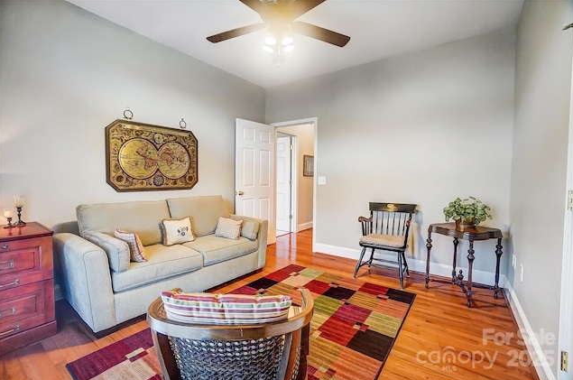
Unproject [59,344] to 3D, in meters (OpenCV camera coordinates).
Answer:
(-1.59, 1.08, 1.86)

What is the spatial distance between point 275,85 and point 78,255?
370cm

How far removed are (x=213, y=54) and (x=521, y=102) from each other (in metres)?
3.35

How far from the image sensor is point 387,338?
6.38ft

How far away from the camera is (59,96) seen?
2.41 m

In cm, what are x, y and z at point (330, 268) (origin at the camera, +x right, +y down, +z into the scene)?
(57, 101, 342)

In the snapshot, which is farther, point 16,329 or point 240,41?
point 240,41

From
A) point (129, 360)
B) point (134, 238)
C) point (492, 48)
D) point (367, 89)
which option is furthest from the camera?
point (367, 89)

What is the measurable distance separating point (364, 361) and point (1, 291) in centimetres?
239

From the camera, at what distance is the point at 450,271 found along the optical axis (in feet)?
10.1

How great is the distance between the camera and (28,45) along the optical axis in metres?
2.24

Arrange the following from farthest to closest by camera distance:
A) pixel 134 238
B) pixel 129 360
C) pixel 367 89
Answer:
pixel 367 89
pixel 134 238
pixel 129 360

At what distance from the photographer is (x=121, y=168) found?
2.83 metres

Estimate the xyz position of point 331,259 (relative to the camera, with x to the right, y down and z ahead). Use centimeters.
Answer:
(64, 99, 379)

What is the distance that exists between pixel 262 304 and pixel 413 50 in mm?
3551

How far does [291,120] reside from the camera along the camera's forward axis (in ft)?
14.3

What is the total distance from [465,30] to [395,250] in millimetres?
2428

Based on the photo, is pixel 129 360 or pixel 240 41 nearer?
pixel 129 360

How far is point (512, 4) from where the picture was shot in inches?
94.0

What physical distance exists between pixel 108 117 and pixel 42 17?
90cm

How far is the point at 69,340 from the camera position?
6.25ft

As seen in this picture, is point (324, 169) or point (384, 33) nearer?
point (384, 33)

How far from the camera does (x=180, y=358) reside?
0.97 meters
